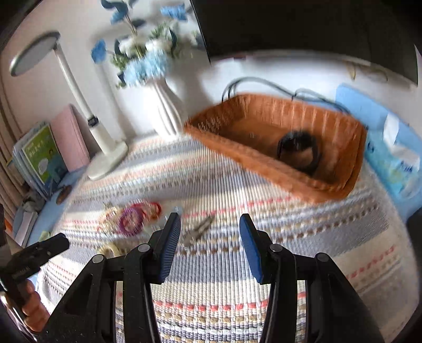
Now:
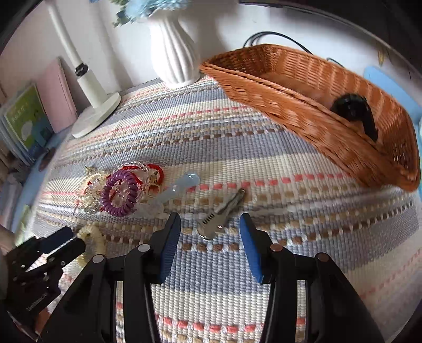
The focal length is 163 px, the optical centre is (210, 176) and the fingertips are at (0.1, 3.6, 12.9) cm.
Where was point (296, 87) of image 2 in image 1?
[260, 131]
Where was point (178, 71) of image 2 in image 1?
[169, 126]
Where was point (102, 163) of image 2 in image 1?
[117, 201]
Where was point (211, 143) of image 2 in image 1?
[193, 185]
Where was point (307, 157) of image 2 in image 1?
[261, 188]
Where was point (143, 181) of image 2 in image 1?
[147, 213]
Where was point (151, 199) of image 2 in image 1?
[152, 224]
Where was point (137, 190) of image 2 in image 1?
[143, 219]
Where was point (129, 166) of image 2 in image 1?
[137, 203]
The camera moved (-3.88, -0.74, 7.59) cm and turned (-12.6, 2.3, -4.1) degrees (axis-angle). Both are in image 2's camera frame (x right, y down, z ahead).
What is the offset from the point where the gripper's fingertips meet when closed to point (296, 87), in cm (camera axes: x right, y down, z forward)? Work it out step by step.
Match in image 1: (260, 131)
Lens distortion: too large to triangulate
Depth by eye ≈ 20.7 cm
Right of the camera ≈ 13.9 cm
Down from the camera ≈ -14.3 cm
From the fingertips = (right, down, depth) − fingertips = (13.9, -14.3, 20.7) − (0.1, 3.6, 12.9) = (13.8, -17.9, 7.8) cm
Would the fingertips close on that exact spot? no
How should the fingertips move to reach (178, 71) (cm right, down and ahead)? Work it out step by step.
Match in image 1: (169, 126)
Lens distortion: too large to triangulate
Depth by eye ≈ 24.7 cm
Right of the camera ≈ -5.8 cm
Down from the camera ≈ -18.9 cm
From the fingertips = (right, down, depth) − fingertips = (-5.8, -18.9, 24.7) − (0.1, 3.6, 12.9) = (-5.9, -22.5, 11.8) cm
Would the fingertips close on that exact spot? no
